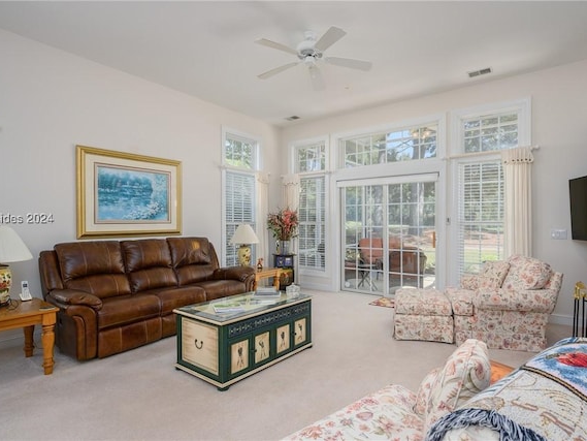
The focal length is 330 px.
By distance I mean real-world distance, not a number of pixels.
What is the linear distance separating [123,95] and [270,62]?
78.4 inches

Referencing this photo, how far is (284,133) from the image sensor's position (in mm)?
6869

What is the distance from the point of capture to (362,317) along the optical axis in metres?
4.41

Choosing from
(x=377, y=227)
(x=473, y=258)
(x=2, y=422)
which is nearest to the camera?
(x=2, y=422)

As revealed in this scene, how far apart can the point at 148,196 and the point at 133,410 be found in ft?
9.83

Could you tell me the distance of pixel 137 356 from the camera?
10.5 feet

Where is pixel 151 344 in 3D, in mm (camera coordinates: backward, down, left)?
(-3528, 1299, 1489)

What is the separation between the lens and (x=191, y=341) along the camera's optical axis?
9.23 ft

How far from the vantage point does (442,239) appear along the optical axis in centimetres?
492

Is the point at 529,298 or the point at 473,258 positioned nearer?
the point at 529,298

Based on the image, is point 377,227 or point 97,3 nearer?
point 97,3

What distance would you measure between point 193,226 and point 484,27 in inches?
177

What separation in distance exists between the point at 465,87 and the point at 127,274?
5.20m

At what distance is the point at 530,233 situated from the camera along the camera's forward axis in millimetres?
4139

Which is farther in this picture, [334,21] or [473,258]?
[473,258]

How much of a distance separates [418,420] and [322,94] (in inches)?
181

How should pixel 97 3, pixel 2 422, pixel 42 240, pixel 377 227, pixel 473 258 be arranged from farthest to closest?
pixel 377 227 → pixel 473 258 → pixel 42 240 → pixel 97 3 → pixel 2 422

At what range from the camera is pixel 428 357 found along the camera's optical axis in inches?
121

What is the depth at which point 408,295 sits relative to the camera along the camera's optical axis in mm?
3745

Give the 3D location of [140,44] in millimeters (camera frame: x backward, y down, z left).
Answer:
(-3702, -1928, 1674)

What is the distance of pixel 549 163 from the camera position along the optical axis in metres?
4.12

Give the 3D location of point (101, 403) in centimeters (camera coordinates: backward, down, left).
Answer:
(-240, 130, 136)

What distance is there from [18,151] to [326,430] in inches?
160
